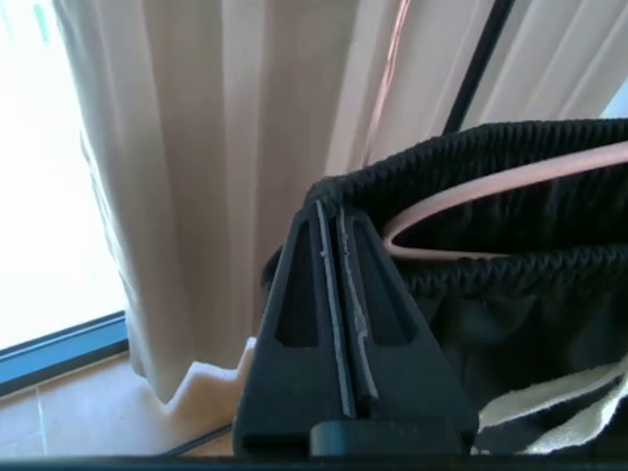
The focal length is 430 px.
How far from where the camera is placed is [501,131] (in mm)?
155

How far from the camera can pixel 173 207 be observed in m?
0.790

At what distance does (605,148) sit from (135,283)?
2.477 feet

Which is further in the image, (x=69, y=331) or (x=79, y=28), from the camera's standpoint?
(x=69, y=331)

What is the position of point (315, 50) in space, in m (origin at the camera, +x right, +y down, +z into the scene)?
(0.002, -0.292, 0.672)

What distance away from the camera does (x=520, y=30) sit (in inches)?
33.49

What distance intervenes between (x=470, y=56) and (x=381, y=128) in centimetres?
21.1

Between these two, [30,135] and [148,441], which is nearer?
[30,135]

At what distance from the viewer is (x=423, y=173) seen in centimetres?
15.2

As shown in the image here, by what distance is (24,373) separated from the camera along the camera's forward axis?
105.9 centimetres

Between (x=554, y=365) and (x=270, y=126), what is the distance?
2.186 feet

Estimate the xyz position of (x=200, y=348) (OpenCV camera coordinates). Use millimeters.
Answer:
(-303, 302, 1122)

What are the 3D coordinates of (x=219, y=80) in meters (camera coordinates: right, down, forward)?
(-0.137, -0.223, 0.608)

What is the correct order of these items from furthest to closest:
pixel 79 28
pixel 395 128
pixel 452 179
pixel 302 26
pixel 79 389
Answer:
pixel 79 389 → pixel 395 128 → pixel 302 26 → pixel 79 28 → pixel 452 179

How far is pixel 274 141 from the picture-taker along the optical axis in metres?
0.798

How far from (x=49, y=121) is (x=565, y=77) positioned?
1.151m

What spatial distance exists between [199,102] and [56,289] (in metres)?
0.716

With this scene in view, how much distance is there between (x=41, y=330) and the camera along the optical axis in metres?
1.109

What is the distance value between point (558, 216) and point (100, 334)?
4.116 feet

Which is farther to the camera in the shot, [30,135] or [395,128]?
[395,128]

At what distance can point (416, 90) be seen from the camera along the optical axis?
0.835 m

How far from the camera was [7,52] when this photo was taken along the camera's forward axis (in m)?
0.633

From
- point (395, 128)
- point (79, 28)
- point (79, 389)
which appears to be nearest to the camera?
point (79, 28)
